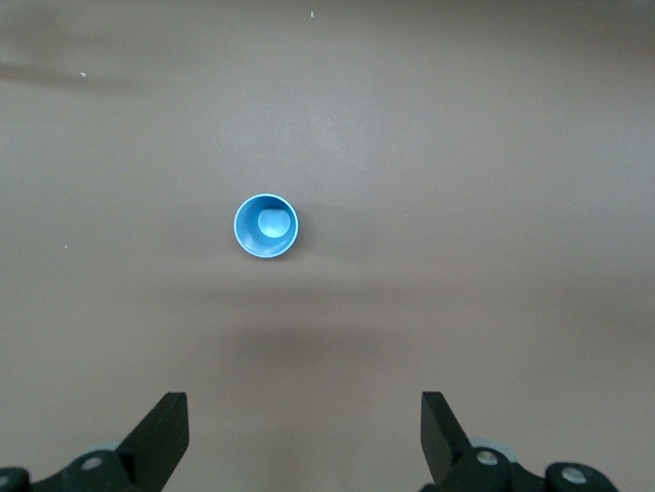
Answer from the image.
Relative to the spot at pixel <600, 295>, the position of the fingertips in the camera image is lower.
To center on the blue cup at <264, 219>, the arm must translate left.
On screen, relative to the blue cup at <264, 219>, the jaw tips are lower.
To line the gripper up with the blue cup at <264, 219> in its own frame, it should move 0.089 m left and 0.070 m up.
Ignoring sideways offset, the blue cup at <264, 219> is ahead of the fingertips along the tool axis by 0.435 m.
